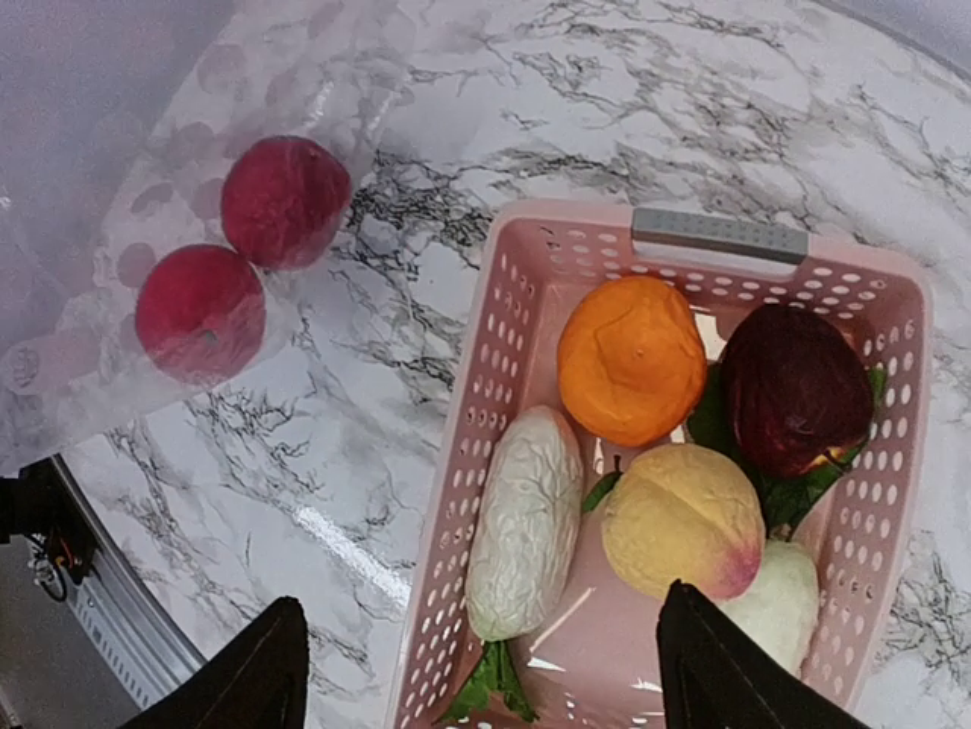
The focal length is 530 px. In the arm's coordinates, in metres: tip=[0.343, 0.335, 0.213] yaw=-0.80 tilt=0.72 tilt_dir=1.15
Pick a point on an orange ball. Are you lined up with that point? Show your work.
Orange ball: at (631, 365)
Where the gripper would land, going straight down: (587, 522)
Offset right in the picture ≈ 0.029 m
Offset up in the picture ≈ 0.078 m
Picture right, in the arm's axes = (cos(yaw), sin(yaw)) = (cos(-0.80), sin(-0.80)) = (0.697, -0.717)
Picture up, in the arm's axes = (-sin(yaw), cos(yaw)) = (0.717, 0.697)
Move = offset right × picture right + offset up × picture up = 0.029 × (0.697, -0.717) + 0.078 × (0.717, 0.697) = (0.076, 0.034) m
Target = tip + move = (0.343, 0.335) + (0.076, 0.034) = (0.419, 0.369) m
Distance to move = √(0.076² + 0.034²) = 0.083 m
Lined up (within 0.02 m)? 0.083 ≥ 0.02, so no
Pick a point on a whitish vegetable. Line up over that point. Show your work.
Whitish vegetable: at (524, 545)
Where the gripper would land, going straight down: (587, 522)
Offset right in the picture ≈ -0.025 m
Offset up in the picture ≈ -0.005 m
Picture right, in the arm's axes = (cos(yaw), sin(yaw)) = (cos(-0.80), sin(-0.80)) = (0.697, -0.717)
Picture up, in the arm's axes = (-sin(yaw), cos(yaw)) = (0.717, 0.697)
Move = offset right × picture right + offset up × picture up = -0.025 × (0.697, -0.717) + (-0.005) × (0.717, 0.697) = (-0.021, 0.014) m
Target = tip + move = (0.343, 0.335) + (-0.021, 0.014) = (0.322, 0.349) m
Distance to move = √((-0.021)² + 0.014²) = 0.025 m
Lined up already (within 0.02 m)? 0.025 ≥ 0.02, so no
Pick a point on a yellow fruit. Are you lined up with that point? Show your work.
Yellow fruit: at (683, 517)
Where the gripper would land, going straight down: (587, 522)
Offset right in the picture ≈ 0.049 m
Offset up in the picture ≈ 0.008 m
Picture right, in the arm's axes = (cos(yaw), sin(yaw)) = (cos(-0.80), sin(-0.80)) = (0.697, -0.717)
Picture up, in the arm's axes = (-sin(yaw), cos(yaw)) = (0.717, 0.697)
Move = offset right × picture right + offset up × picture up = 0.049 × (0.697, -0.717) + 0.008 × (0.717, 0.697) = (0.040, -0.030) m
Target = tip + move = (0.343, 0.335) + (0.040, -0.030) = (0.383, 0.305) m
Distance to move = √(0.040² + (-0.030)²) = 0.050 m
Lined up (within 0.02 m)? 0.050 ≥ 0.02, so no
